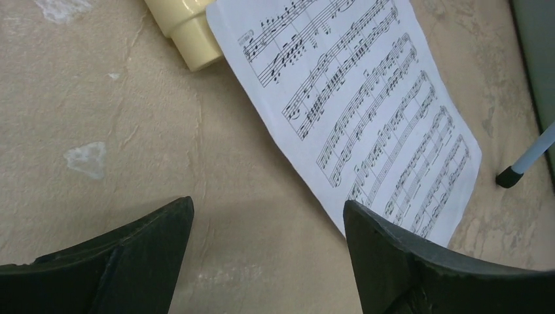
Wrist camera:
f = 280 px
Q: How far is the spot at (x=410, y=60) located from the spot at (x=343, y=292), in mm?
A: Close to 216 mm.
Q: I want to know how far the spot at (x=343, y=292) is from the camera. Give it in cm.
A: That's 21.2 cm.
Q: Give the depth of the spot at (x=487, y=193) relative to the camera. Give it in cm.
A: That's 34.7 cm.
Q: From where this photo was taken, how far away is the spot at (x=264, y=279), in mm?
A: Around 177 mm.
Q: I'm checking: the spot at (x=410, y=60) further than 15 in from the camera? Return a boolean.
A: false
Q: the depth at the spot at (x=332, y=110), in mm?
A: Roughly 207 mm from the viewpoint.
